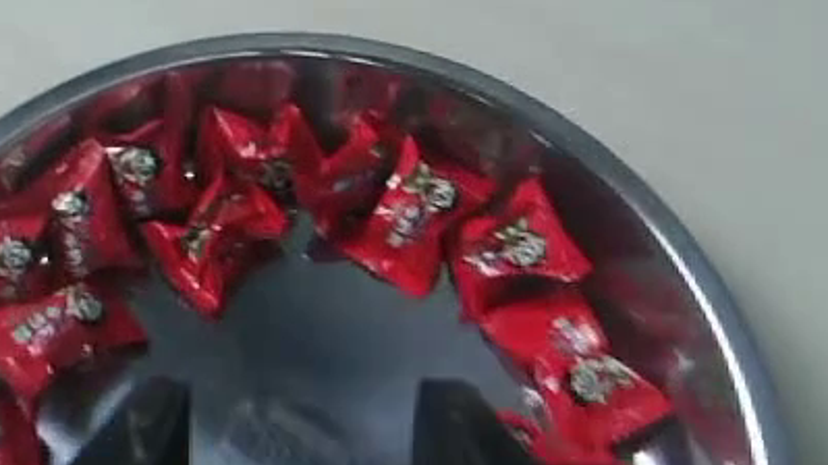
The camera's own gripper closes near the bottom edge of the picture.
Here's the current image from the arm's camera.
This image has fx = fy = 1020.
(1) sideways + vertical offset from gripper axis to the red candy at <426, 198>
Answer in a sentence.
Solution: To center the red candy at <426, 198> on the tool axis, the gripper moves 3.5 cm right and 3.5 cm down.
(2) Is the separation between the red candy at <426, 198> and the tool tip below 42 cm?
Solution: Yes.
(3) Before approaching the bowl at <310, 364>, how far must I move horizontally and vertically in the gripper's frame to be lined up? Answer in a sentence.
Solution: Aligning the claw with the bowl at <310, 364> in the gripper's own frame takes 0.2 cm right and 7.5 cm down.
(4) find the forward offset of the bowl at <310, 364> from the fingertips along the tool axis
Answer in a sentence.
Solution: The approach depth from the fingertips to the bowl at <310, 364> is about 14.6 cm.
